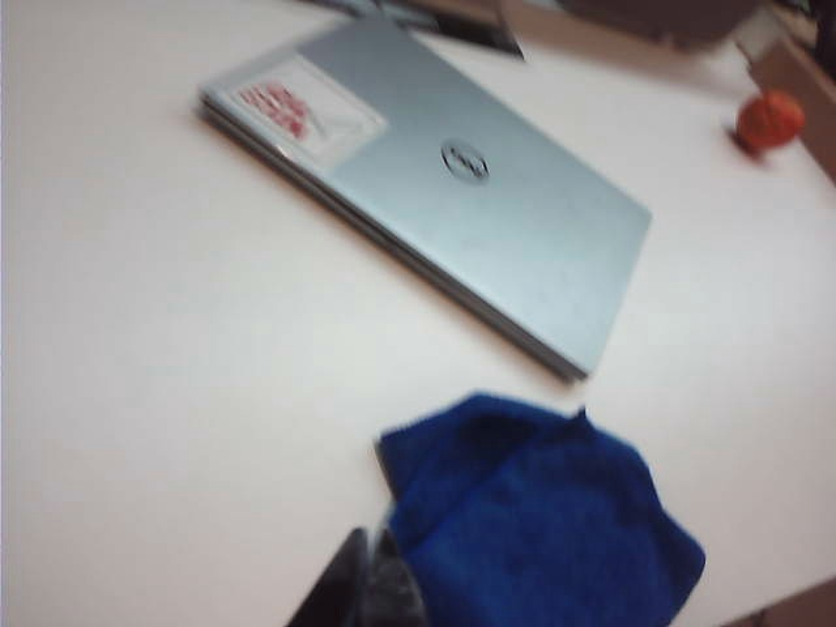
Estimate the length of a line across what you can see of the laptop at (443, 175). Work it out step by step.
Actual size ≈ 32.1 cm
Endpoints: (272, 51), (620, 305)
Apparent size = √((620 - 272)² + (305 - 51)²) = 431 px
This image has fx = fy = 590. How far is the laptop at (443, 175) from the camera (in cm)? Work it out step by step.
Depth = focal length × actual size / apparent size = 590 × 32.1 / 431 = 43.9 cm
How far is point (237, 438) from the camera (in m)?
0.287
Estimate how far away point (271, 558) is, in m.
0.263
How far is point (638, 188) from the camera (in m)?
0.601
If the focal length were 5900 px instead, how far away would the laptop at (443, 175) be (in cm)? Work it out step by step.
Depth = focal length × actual size / apparent size = 5900 × 32.1 / 431 = 439.4 cm
